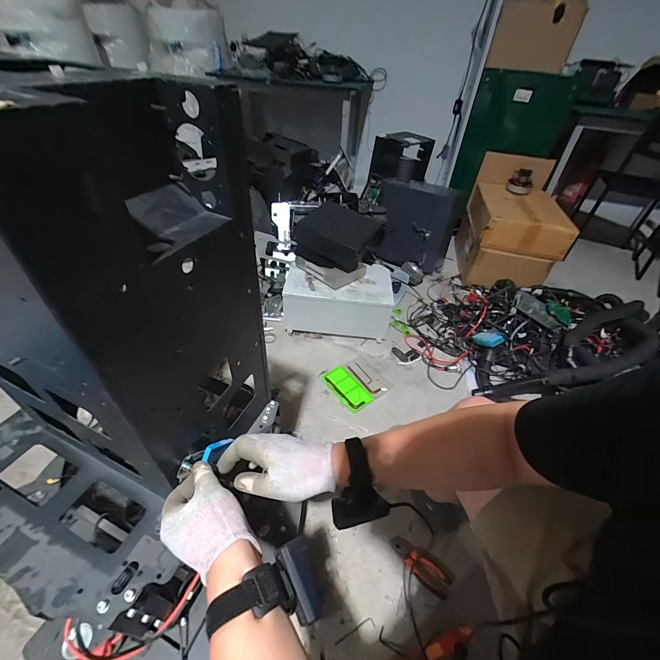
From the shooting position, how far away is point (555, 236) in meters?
1.43

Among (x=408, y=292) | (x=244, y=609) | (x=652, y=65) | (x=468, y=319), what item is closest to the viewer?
(x=244, y=609)

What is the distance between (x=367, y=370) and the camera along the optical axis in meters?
1.24

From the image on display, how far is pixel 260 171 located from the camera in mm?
1396

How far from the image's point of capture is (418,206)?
1519 mm

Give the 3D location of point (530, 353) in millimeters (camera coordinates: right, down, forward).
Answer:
(777, 91, 1243)

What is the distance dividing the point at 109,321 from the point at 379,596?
841mm

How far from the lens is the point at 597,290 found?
202.4cm

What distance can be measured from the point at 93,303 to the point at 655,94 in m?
2.80

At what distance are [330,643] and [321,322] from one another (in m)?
0.94

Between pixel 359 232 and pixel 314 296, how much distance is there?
0.43 meters

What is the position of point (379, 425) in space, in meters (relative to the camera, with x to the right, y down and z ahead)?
(0.161, 0.314, 1.055)

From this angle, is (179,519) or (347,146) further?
(347,146)

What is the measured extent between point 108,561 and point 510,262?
1.74 meters

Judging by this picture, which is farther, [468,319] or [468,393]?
[468,319]

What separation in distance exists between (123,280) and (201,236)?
92 millimetres

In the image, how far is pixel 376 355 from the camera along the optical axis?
1.30 m

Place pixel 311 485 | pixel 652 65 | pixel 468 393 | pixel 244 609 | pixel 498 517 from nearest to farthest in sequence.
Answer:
pixel 244 609 → pixel 311 485 → pixel 498 517 → pixel 468 393 → pixel 652 65

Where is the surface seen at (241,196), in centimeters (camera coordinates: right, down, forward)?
(-9.6, -14.5, 34.8)

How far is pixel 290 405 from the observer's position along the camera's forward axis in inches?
42.93

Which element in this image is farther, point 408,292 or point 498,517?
point 408,292

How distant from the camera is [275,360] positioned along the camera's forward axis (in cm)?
123.9

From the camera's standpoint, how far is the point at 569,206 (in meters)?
2.27
